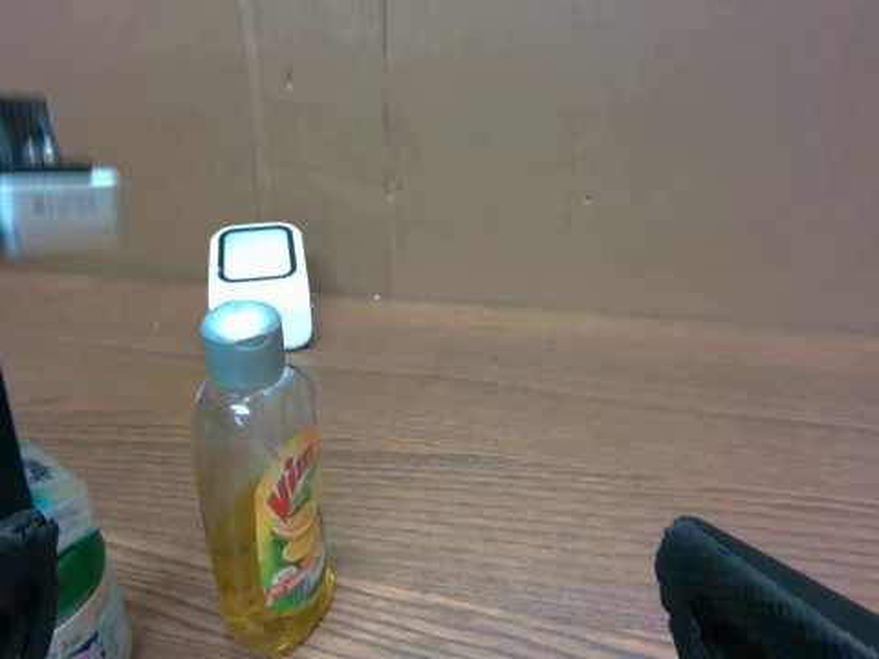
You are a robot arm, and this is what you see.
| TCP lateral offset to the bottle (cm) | 4.7 left |
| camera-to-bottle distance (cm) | 23.4 |
